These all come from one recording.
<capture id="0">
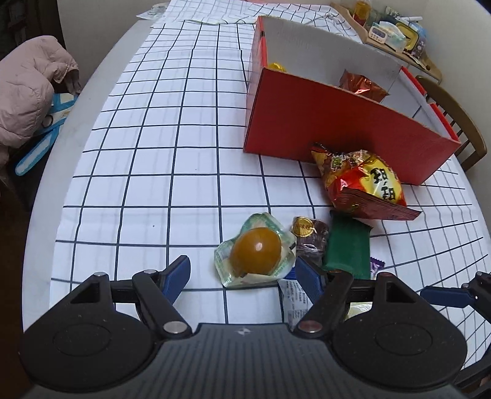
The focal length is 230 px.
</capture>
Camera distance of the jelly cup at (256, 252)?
17.3 cm.
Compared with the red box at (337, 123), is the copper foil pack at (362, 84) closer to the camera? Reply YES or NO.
NO.
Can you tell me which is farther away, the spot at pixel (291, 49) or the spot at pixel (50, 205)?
The spot at pixel (291, 49).
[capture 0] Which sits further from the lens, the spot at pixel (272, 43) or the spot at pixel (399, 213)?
The spot at pixel (272, 43).
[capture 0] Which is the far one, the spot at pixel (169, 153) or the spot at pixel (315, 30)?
The spot at pixel (315, 30).
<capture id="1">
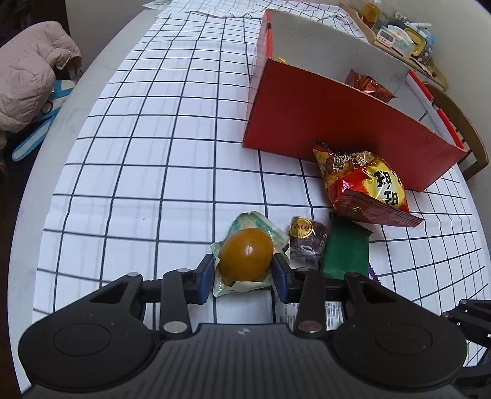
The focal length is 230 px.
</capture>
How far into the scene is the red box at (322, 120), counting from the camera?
19.6 cm.
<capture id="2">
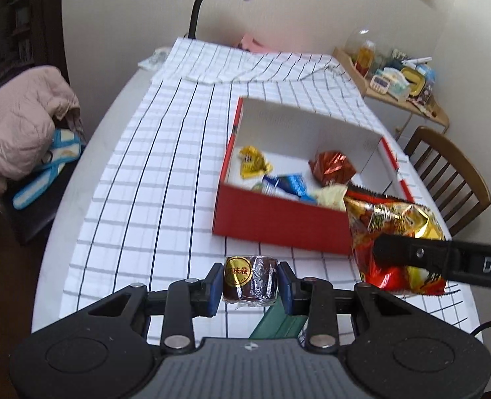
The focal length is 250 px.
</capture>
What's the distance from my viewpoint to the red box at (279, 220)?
29.7 cm.
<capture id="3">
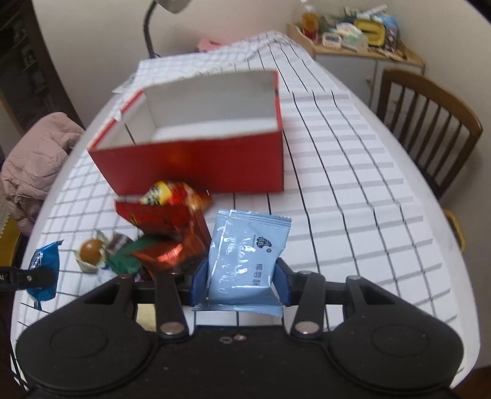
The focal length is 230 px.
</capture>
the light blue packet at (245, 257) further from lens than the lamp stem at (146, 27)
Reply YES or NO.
NO.
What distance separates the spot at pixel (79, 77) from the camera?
88.2 cm.
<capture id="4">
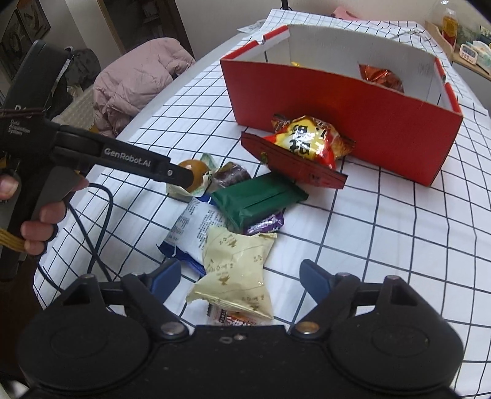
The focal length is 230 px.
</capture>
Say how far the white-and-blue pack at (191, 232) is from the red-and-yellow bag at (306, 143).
13.9 cm.
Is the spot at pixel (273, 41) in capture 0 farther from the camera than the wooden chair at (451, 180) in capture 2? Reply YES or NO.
NO.
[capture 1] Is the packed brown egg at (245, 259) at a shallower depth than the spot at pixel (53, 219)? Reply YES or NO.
YES.
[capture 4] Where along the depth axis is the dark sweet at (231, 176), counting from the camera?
23.9 cm.
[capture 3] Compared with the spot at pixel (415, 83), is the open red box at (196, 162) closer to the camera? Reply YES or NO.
YES.
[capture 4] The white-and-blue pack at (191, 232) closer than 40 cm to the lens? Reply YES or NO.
YES.
